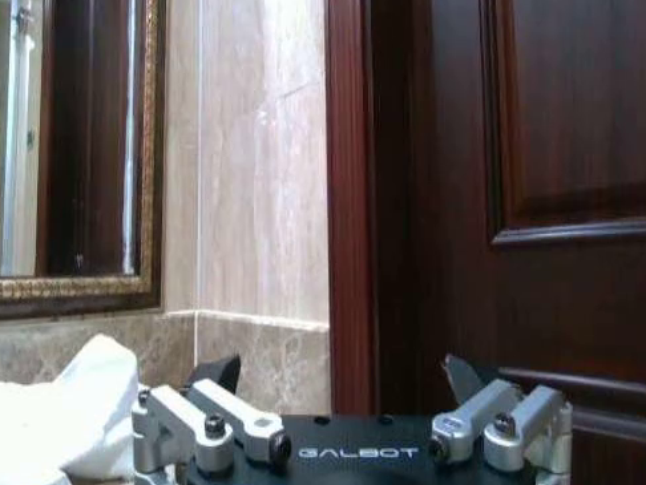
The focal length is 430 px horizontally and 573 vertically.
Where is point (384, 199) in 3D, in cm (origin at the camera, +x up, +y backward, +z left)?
(4.5, -59.0, -8.6)

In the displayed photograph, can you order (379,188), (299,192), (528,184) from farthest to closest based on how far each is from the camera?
(299,192) → (379,188) → (528,184)

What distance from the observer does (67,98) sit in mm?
1574

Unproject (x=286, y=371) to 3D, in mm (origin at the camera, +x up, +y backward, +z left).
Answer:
(-145, -653, 55)

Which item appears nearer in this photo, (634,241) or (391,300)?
(634,241)

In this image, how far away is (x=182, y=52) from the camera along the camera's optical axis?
0.875 m

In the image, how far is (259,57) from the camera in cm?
75.3

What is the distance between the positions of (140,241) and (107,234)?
743mm

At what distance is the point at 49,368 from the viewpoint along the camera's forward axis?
0.663 m

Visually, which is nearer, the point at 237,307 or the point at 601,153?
the point at 601,153

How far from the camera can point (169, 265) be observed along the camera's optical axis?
82.4 cm

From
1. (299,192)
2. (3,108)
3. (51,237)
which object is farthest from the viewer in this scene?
(3,108)

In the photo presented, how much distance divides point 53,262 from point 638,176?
170.3cm

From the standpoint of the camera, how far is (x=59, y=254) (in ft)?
5.087

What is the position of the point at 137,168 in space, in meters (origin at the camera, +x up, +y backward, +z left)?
(0.101, -0.759, 0.330)

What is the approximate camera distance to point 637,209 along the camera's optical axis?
45.1 centimetres

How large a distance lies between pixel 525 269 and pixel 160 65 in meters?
0.674

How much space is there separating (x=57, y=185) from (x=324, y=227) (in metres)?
1.349

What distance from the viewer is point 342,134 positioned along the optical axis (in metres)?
0.590

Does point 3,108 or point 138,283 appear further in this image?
point 3,108

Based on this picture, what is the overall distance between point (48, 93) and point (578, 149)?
170.8 cm

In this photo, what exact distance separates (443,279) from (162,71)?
58.6cm

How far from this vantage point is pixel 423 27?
63.3cm
